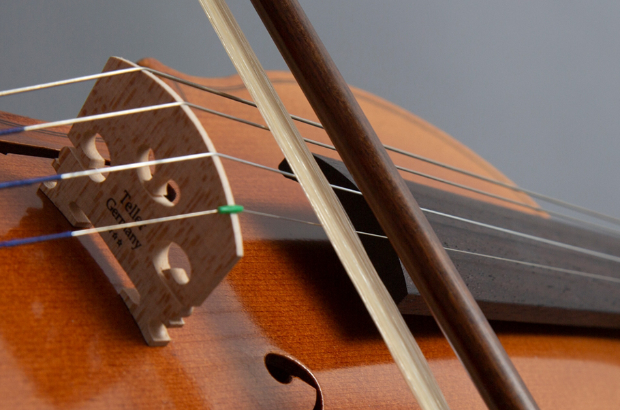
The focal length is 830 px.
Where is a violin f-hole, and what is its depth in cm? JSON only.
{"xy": [291, 371], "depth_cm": 16.3}
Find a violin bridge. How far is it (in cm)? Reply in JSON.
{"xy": [150, 198], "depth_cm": 15.0}
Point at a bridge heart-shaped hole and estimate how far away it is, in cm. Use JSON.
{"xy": [155, 182], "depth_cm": 15.0}
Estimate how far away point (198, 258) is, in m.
0.142
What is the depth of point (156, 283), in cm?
14.7
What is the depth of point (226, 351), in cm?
15.9
